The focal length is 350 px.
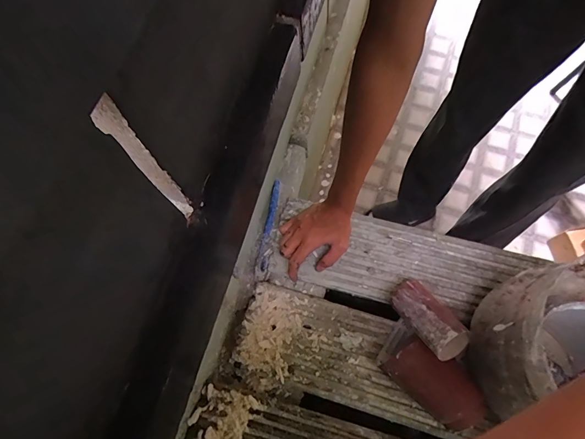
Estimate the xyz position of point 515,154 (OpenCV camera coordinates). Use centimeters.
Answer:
(82.4, -23.9, 129.2)

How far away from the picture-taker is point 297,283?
2.008 feet

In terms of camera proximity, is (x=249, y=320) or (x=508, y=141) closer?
(x=249, y=320)

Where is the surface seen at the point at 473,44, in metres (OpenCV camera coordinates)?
(0.319, -0.307, 0.616)

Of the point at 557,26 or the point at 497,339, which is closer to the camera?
the point at 497,339

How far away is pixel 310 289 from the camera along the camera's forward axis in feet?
2.00

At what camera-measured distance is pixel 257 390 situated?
0.54 m

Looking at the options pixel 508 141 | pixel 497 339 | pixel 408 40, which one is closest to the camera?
pixel 408 40

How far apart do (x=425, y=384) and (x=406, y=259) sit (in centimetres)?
20.1

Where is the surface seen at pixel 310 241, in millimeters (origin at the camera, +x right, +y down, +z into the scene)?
(29, 35, 563)

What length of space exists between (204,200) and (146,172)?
71 mm

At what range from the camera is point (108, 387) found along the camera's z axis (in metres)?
0.29

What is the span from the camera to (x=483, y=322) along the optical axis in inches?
18.30

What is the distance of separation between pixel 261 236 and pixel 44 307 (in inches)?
16.16

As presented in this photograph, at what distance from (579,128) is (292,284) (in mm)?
524

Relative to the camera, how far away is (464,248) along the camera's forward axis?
1.983 feet

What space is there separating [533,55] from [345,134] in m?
0.37

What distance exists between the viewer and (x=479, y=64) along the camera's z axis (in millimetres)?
632

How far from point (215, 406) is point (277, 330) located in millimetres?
138

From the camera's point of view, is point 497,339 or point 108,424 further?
point 497,339

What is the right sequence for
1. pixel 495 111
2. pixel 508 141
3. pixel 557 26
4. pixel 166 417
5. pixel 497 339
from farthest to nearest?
pixel 508 141
pixel 495 111
pixel 557 26
pixel 497 339
pixel 166 417

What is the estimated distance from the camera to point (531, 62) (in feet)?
1.95

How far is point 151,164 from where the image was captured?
0.28 metres
